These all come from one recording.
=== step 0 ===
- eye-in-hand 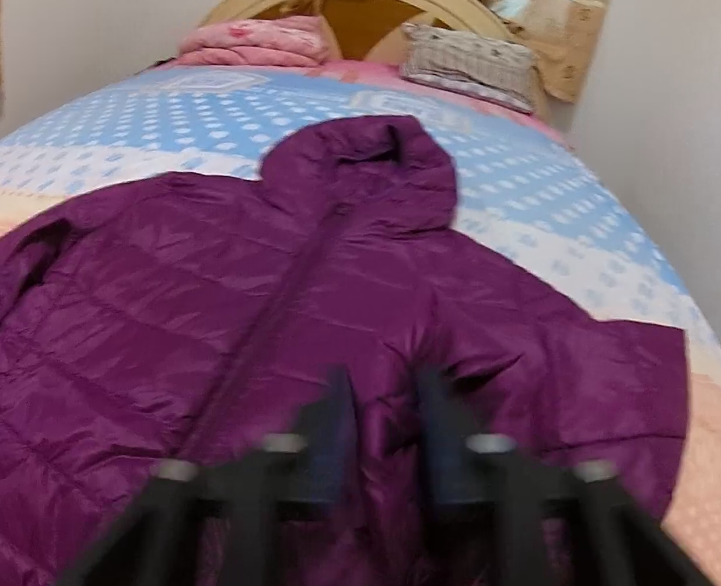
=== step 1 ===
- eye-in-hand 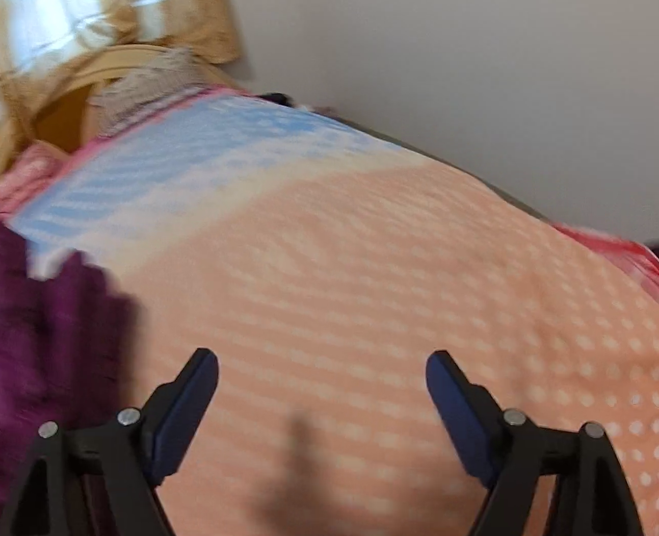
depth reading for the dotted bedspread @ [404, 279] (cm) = 23.1
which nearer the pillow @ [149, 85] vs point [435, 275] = point [435, 275]
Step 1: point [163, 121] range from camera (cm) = 94.5
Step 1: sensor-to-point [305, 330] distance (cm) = 21.4
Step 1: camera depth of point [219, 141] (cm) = 57.7
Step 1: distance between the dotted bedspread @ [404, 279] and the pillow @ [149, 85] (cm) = 158.7
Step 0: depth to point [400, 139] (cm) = 43.4
